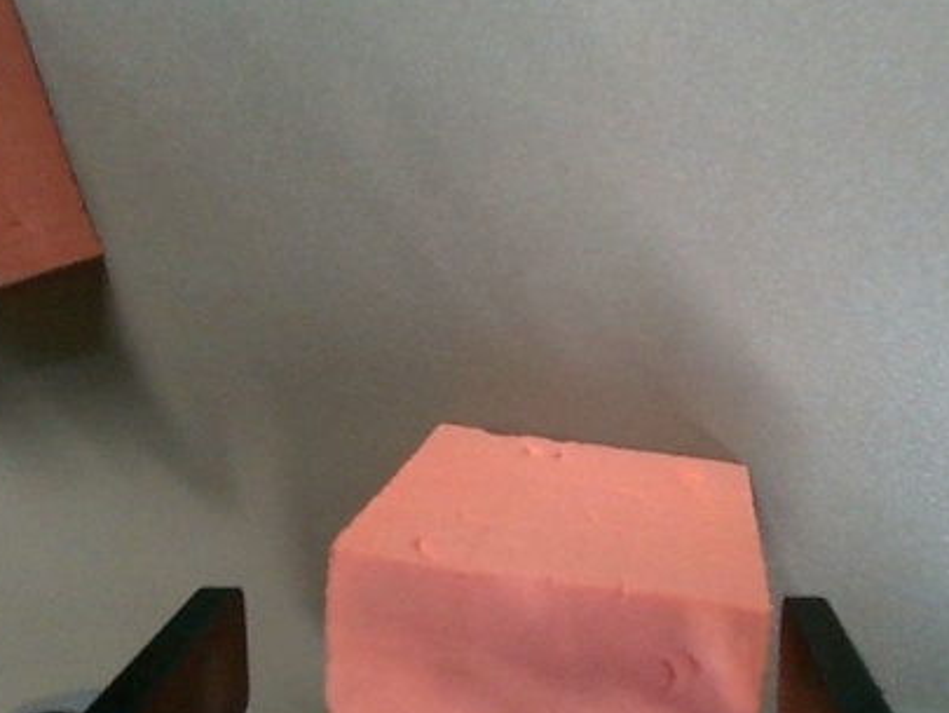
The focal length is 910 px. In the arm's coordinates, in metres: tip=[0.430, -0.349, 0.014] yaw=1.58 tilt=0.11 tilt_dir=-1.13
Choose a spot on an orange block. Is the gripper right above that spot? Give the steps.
Orange block: pixel (544, 641)
Going straight down, the gripper lands at: (515, 642)
Gap right in the picture ≈ 0.010 m
Gap up in the picture ≈ 0.021 m
Picture right, in the arm's axes = (cos(yaw), sin(yaw)) = (cos(1.58), sin(1.58)) = (-0.009, 1.000)
Picture up, in the arm's axes = (-sin(yaw), cos(yaw)) = (-1.000, -0.009)
Move = gap right × picture right + gap up × picture up = 0.010 × (-0.009, 1.000) + 0.021 × (-1.000, -0.009) = (-0.021, 0.010) m
New position = tip + move = (0.430, -0.349) + (-0.021, 0.010) = (0.409, -0.339) m
Length of the move = √((-0.021)² + 0.010²) = 0.023 m
Lined up (within 0.02 m)? 0.023 ≥ 0.02, so no
